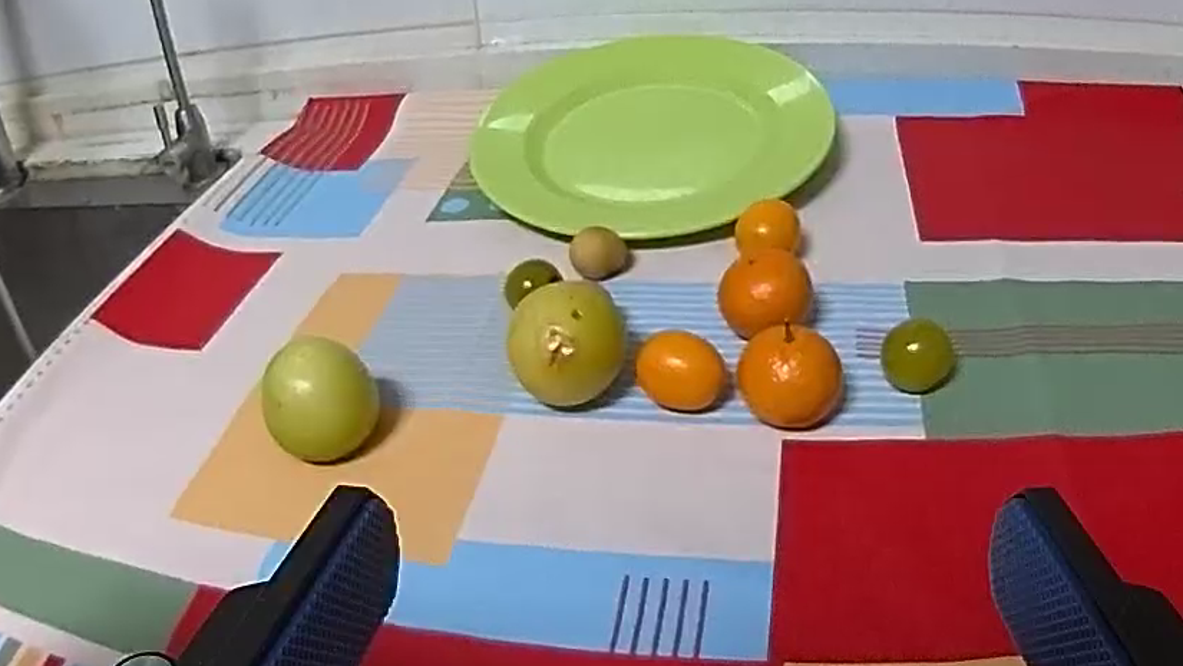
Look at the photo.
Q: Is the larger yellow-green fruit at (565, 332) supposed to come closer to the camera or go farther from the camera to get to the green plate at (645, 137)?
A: farther
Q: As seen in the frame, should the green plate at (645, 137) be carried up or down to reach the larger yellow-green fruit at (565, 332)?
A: down
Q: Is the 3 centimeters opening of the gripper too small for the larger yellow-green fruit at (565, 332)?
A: Yep
